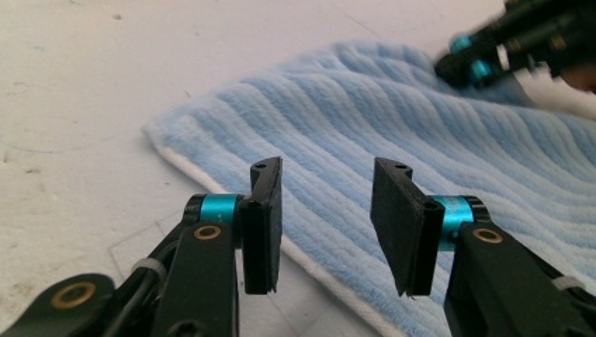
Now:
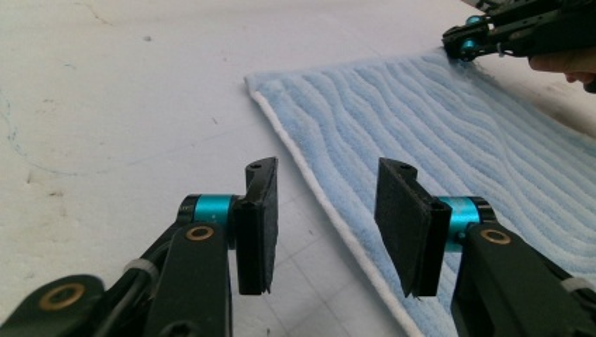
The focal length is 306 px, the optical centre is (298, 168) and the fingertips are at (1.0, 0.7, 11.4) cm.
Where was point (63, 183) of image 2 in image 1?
[40, 160]
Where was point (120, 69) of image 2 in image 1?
[90, 49]
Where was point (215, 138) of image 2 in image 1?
[189, 111]
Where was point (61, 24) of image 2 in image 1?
[27, 6]
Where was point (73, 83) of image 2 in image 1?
[43, 65]
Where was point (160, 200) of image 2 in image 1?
[136, 171]
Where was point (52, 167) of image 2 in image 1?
[27, 146]
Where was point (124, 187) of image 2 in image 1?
[100, 161]
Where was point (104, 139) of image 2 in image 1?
[78, 118]
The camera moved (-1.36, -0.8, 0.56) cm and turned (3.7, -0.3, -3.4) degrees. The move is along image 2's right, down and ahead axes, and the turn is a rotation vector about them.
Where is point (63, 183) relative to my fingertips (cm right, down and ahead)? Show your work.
Match in image 1: (40, 160)
Lens distortion: small
With the camera's turn undone = (40, 160) rotated by (-3.7, 0.3, 3.4) degrees = (43, 165)
Disparity in x = 43 - 63 = -20 px
Pixels from centre = 43 - 298 = -255 px
Depth = (focal length * move right - pixels from centre * move ahead) / disparity = (306 * (-1.36) - (-255) * 0.56) / (-20) = (-416.16 - (-142.8)) / (-20) = -273.36 / (-20) = 13.7 cm
Right of the camera = (x - centre x) * depth / focal length = (63 - 298) * 13.7 / 306 = -10.5 cm
Down from the camera = (y - centre y) * depth / focal length = (183 - 168) * 13.7 / 306 = 0.7 cm
Offset = (right, down, depth) - fingertips = (-10.5, 0.7, 13.7) - (1.0, 0.7, 11.4) = (-11.5, 0.0, 2.3) cm
Between the fingers? no
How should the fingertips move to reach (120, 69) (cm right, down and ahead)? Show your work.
Match in image 1: (90, 49)
Lens distortion: small
With the camera's turn undone = (90, 49) rotated by (-3.7, 0.3, 3.4) degrees = (104, 60)
Disparity in x = 104 - 120 = -16 px
Pixels from centre = 104 - 298 = -194 px
Depth = (focal length * move right - pixels from centre * move ahead) / disparity = (306 * (-1.36) - (-194) * 0.56) / (-16) = (-416.16 - (-108.64)) / (-16) = -307.52 / (-16) = 19.2 cm
Right of the camera: about -11.3 cm
Down from the camera: about -6.3 cm
Offset = (right, down, depth) - fingertips = (-11.3, -6.3, 19.2) - (1.0, 0.7, 11.4) = (-12.3, -7.0, 7.8) cm
Between the fingers? no
